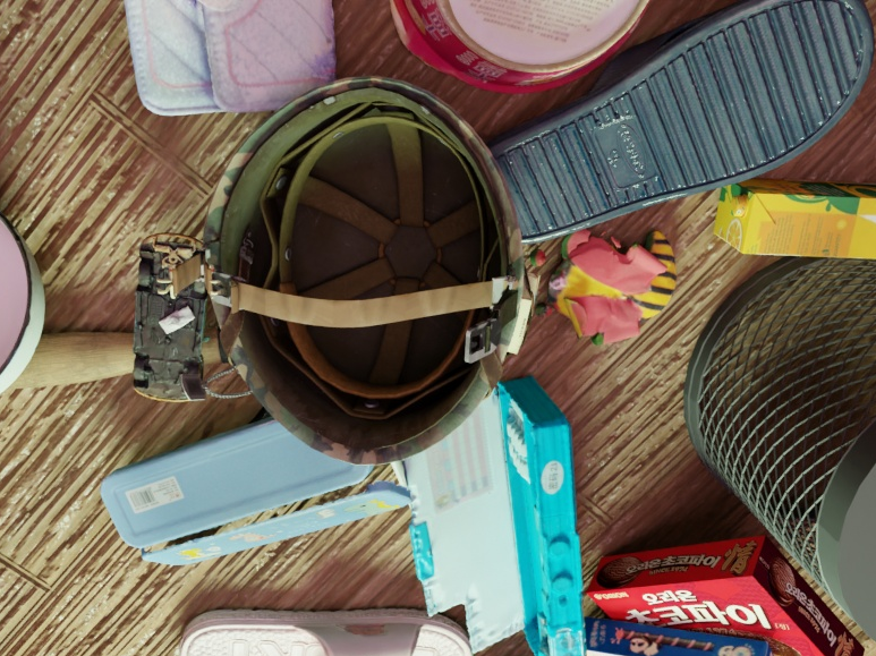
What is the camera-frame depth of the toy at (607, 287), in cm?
72.8
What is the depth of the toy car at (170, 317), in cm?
68.7
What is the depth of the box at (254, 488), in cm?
74.3
